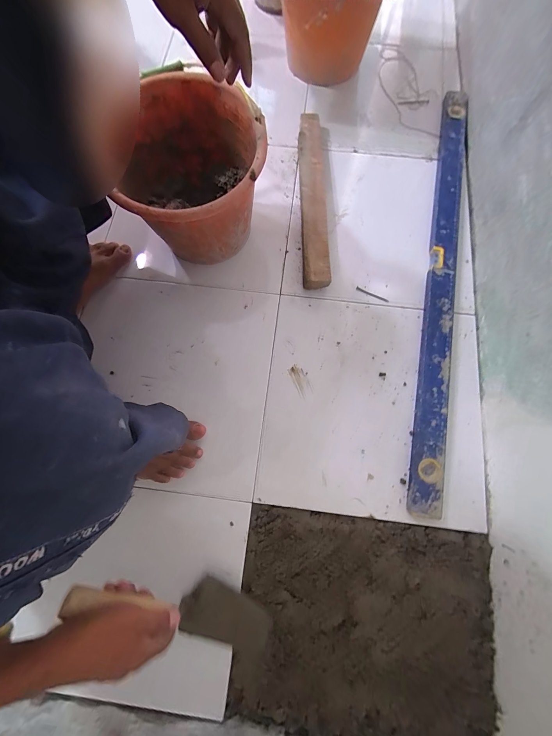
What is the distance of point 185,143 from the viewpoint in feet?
1.76

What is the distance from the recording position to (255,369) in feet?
1.75

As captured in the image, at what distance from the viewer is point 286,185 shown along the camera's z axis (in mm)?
640

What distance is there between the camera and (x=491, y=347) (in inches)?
19.96

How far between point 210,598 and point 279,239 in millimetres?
667

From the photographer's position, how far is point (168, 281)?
582 mm

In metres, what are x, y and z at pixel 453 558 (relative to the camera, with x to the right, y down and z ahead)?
(0.289, 0.312, 0.449)

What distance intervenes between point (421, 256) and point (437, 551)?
55.4 centimetres

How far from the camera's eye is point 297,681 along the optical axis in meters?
0.41

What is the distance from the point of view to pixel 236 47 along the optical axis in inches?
13.26

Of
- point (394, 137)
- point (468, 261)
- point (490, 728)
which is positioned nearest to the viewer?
point (490, 728)

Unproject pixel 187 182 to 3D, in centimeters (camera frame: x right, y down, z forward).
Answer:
(-18.5, -38.7, 57.3)

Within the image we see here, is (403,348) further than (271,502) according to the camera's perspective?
Yes

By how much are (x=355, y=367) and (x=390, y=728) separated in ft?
1.76

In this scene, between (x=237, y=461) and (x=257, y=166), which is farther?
(x=237, y=461)

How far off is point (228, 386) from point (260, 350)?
0.09 metres

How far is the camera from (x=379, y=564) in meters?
0.45

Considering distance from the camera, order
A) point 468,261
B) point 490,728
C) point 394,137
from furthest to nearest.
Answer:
point 394,137 > point 468,261 > point 490,728

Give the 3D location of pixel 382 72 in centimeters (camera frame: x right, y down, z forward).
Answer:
(30.5, -84.6, 78.6)

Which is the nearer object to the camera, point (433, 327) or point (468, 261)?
point (433, 327)

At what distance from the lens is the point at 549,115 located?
1.423ft

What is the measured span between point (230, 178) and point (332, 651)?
0.84 m

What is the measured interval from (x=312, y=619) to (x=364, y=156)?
942 millimetres
